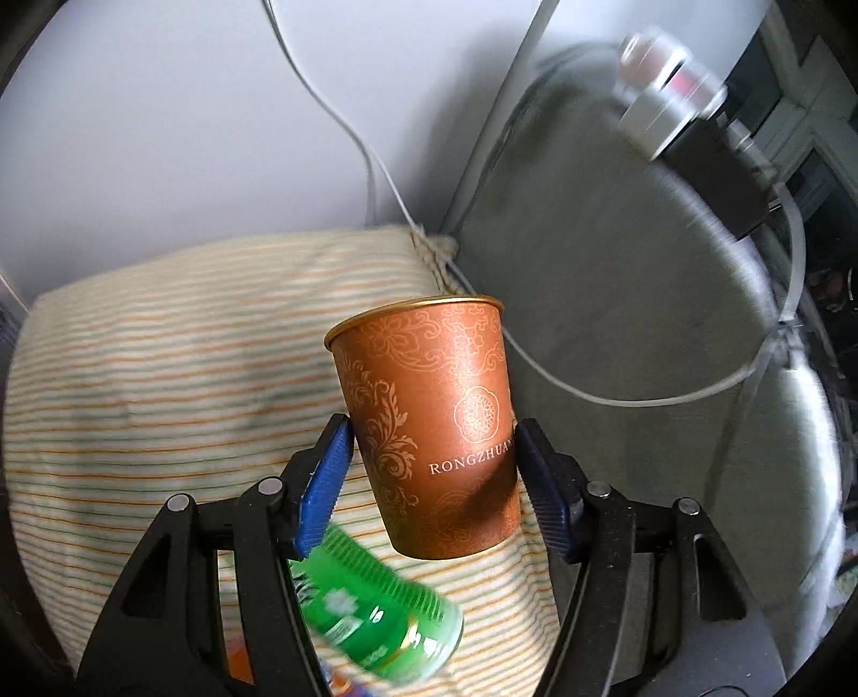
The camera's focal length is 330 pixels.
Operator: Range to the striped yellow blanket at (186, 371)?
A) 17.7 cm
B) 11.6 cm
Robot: A
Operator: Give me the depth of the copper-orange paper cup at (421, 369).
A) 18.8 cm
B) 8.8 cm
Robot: B
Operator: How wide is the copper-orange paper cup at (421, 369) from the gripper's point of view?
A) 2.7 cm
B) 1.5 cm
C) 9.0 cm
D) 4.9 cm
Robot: D
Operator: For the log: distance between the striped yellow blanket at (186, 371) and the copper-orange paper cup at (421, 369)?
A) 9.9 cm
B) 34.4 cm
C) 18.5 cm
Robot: C
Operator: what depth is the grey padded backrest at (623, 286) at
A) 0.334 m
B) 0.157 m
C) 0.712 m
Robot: B
